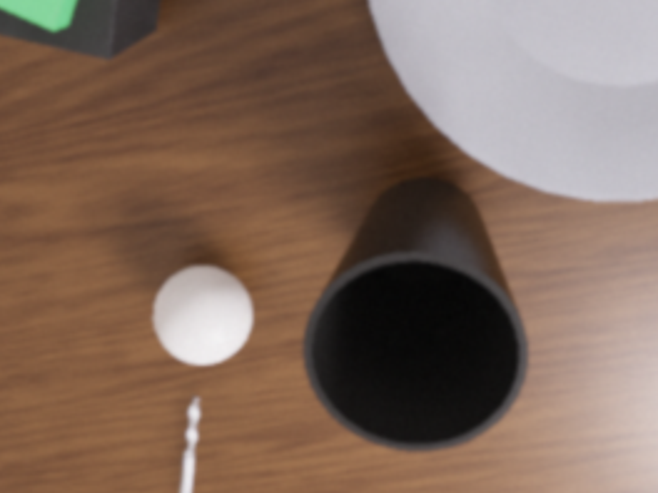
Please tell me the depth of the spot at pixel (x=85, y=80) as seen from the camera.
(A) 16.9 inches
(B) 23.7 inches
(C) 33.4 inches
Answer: A
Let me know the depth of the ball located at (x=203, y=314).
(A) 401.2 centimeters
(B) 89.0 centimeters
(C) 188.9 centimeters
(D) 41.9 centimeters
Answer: D
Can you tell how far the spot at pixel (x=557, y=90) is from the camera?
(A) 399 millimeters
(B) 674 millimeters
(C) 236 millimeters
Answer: A
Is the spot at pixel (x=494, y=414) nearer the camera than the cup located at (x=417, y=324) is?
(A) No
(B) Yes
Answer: B
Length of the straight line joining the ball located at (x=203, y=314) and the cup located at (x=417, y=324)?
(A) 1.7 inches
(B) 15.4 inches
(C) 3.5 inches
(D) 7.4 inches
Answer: C
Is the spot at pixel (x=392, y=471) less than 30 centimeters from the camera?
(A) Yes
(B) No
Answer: B
